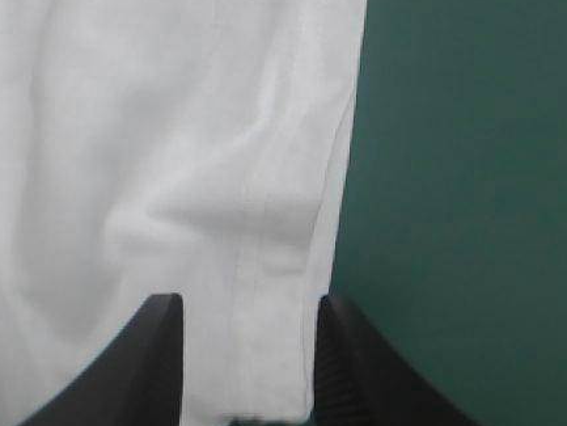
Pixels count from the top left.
what depth is the T-shirt at (62, 151) at 196 millimetres
The T-shirt at (62, 151) from the point at (102, 22), distance? 42 millimetres
Estimate the distance between the camera and the point at (77, 114). 195 millimetres
How far does the point at (401, 58) lie from the point of view of this shot? 211 millimetres
what is distance of the point at (434, 26) to the camera 212 millimetres
Looking at this photo, what's the depth of the point at (486, 260)? 210 millimetres
